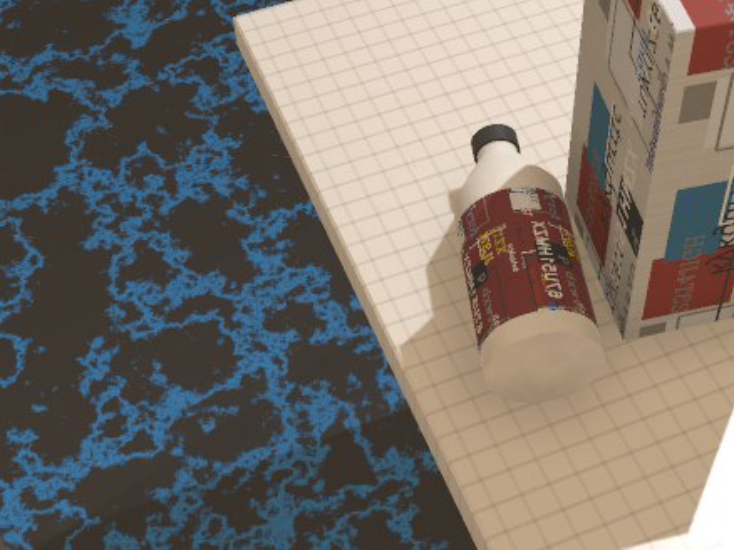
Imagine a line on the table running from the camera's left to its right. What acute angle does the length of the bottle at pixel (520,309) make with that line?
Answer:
84 degrees.
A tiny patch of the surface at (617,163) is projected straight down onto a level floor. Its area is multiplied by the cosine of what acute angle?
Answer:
90 degrees.
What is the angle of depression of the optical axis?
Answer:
52 degrees.
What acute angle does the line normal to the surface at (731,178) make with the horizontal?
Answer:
0 degrees.
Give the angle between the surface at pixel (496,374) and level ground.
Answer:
90 degrees.
